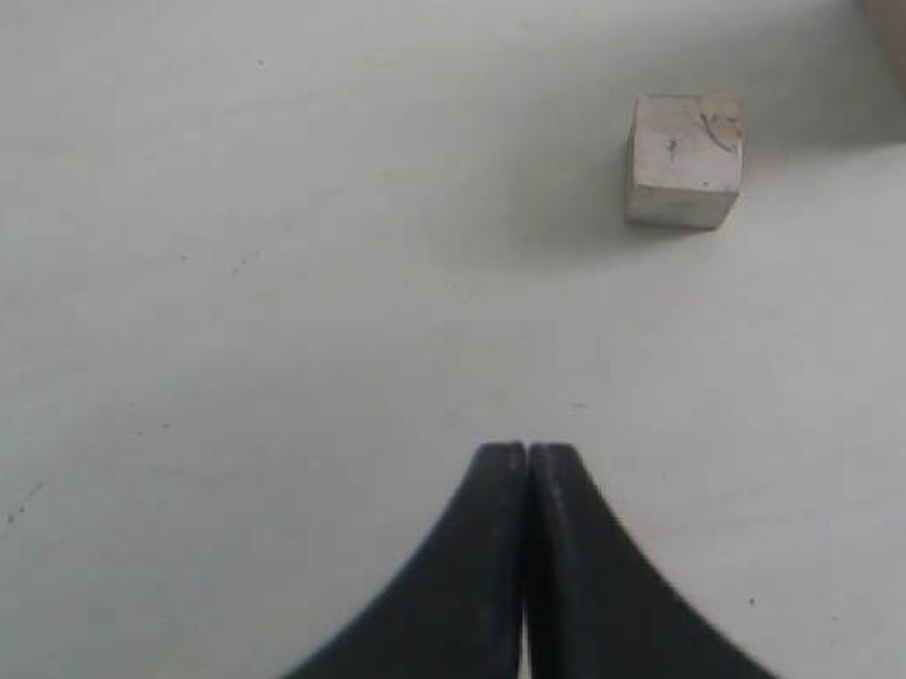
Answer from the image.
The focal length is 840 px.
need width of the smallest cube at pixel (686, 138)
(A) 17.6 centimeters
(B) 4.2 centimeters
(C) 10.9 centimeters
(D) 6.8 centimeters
B
